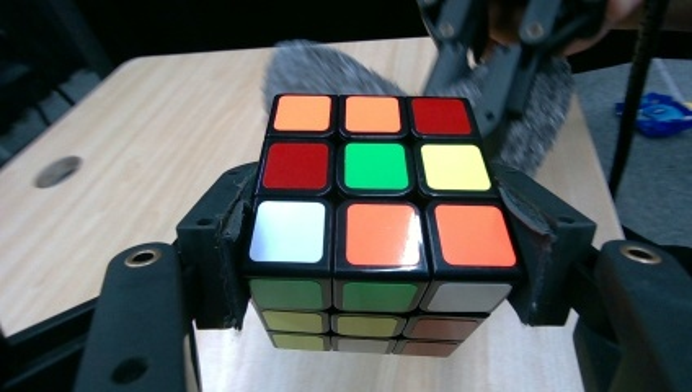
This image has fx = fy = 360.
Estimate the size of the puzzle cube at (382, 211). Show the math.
Physical span: about 8.1 cm
Endpoints: (379, 352), (386, 96)
Span in pixels = sqrt((386 - 379)^2 + (352 - 96)^2) = 256 px
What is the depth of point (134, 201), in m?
0.328
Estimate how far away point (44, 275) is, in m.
0.286
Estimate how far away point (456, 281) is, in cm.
7.7
